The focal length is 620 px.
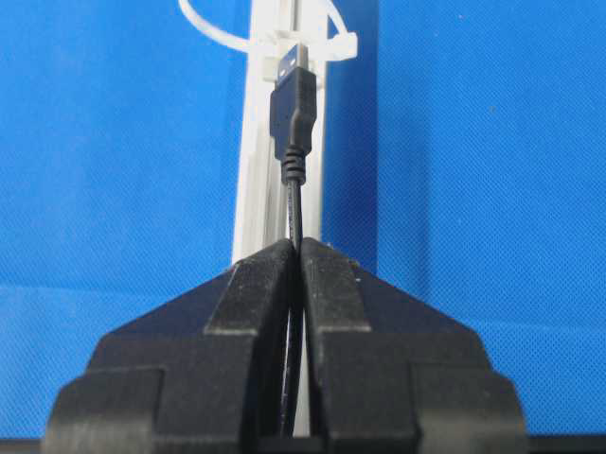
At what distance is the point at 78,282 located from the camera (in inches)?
8.88

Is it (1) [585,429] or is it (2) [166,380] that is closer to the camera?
(2) [166,380]

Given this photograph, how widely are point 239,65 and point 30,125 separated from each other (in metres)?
0.09

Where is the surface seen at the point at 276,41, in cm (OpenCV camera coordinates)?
(-0.8, -7.0, 22.1)

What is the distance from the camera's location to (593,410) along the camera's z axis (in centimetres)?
21.5

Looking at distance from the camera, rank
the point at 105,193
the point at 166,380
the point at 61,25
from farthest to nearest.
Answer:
the point at 61,25, the point at 105,193, the point at 166,380

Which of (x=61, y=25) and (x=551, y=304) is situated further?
(x=61, y=25)

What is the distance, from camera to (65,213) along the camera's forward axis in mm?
234

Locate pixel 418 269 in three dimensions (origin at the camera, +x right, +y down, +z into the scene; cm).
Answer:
(4.5, 1.2, 23.0)

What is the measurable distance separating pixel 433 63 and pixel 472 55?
0.02 m

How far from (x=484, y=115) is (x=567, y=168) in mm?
39

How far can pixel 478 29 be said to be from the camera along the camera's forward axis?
0.26 m

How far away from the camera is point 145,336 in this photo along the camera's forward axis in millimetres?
81

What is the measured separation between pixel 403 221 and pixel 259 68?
0.257ft

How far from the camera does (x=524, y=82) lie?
25.6cm

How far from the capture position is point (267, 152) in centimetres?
21.4

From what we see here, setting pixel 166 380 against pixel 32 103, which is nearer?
pixel 166 380

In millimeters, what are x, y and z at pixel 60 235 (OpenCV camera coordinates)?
(-90, 0, 231)

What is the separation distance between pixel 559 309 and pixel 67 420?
20.1cm

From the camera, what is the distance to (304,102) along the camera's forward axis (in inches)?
6.61

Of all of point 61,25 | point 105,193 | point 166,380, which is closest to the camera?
point 166,380

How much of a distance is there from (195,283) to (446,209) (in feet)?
0.33

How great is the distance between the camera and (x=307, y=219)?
20.4cm
